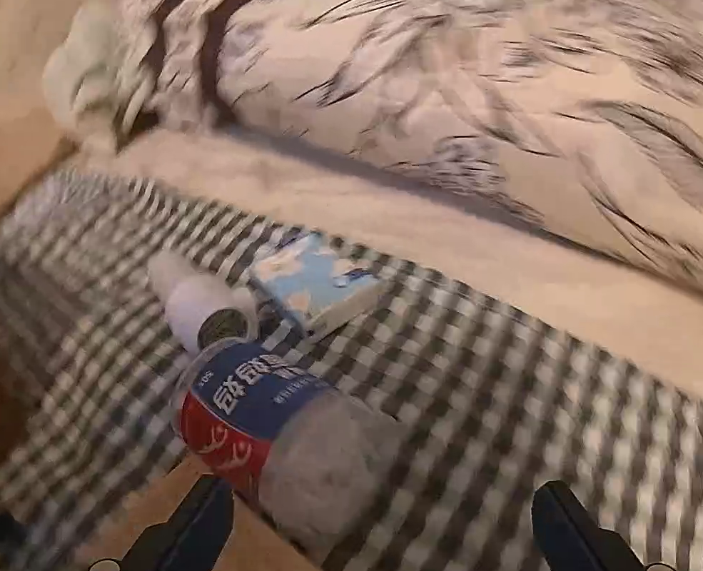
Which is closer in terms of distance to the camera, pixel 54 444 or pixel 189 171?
pixel 54 444

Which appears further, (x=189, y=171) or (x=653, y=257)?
(x=189, y=171)

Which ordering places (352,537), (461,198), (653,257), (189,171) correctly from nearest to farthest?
1. (352,537)
2. (653,257)
3. (461,198)
4. (189,171)

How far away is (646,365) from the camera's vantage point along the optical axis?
0.22 metres

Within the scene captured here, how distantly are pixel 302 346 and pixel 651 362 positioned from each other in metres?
0.21

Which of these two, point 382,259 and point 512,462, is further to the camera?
point 382,259

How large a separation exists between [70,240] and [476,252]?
0.36 metres

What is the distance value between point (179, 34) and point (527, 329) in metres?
0.39

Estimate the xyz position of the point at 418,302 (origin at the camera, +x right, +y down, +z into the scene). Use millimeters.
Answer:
(40, 10, 263)

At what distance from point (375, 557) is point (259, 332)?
147 millimetres

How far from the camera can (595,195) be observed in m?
0.24

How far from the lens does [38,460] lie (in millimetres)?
202

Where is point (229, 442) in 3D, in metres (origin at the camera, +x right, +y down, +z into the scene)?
(-0.048, 0.059, 0.157)

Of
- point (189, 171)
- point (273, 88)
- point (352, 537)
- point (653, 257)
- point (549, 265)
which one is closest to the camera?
point (352, 537)

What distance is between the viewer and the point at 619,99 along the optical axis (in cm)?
21.4

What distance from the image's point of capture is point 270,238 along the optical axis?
12.66 inches

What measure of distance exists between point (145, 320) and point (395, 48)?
243mm

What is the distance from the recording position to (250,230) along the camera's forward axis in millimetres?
333

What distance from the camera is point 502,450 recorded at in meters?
0.19

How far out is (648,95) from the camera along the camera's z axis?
0.21 m

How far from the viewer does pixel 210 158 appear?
47.0 cm

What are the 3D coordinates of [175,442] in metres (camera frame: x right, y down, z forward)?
(-0.095, 0.079, 0.208)

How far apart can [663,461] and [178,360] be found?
28.0cm
